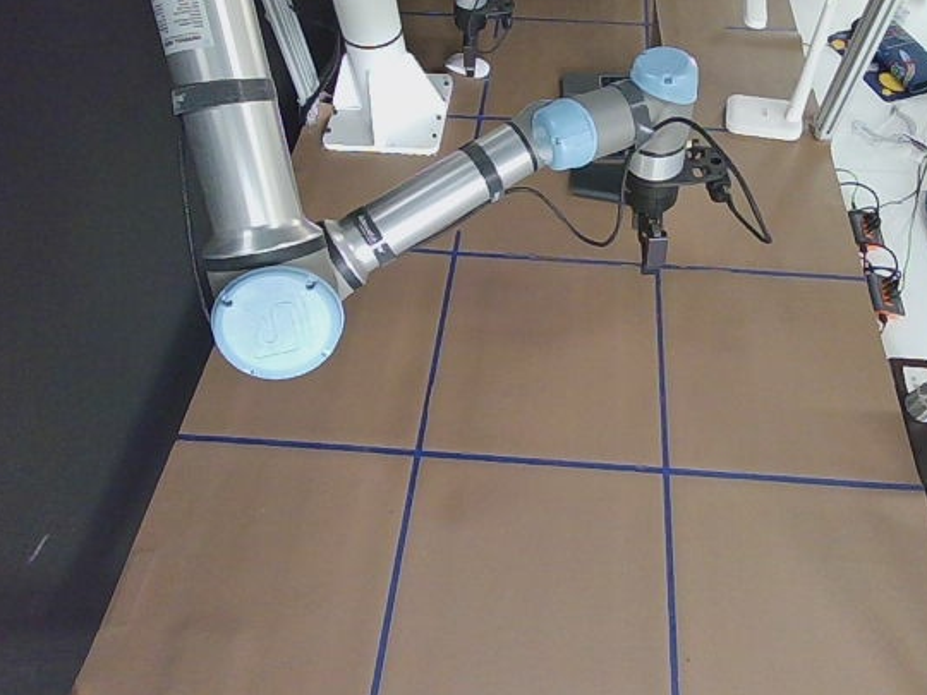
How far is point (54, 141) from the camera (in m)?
0.825
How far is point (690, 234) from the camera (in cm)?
128.6
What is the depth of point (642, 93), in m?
0.712
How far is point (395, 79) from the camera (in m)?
1.355
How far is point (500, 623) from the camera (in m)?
0.886
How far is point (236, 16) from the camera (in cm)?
56.7
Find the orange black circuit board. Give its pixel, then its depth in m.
(866, 223), 1.380 m
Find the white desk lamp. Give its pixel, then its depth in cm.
(742, 114), 145.8 cm
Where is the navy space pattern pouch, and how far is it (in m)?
(898, 66), 1.723 m
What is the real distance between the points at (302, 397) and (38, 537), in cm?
38.8
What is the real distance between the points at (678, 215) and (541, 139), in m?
0.652
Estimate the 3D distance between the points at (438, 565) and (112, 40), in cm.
89.8
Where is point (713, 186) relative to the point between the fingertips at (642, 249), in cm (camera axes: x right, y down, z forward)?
6.9, -7.7, -13.7
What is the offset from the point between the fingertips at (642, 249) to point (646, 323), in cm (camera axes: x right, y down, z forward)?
3.9, 12.7, 19.7
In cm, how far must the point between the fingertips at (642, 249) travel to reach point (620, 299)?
24.3
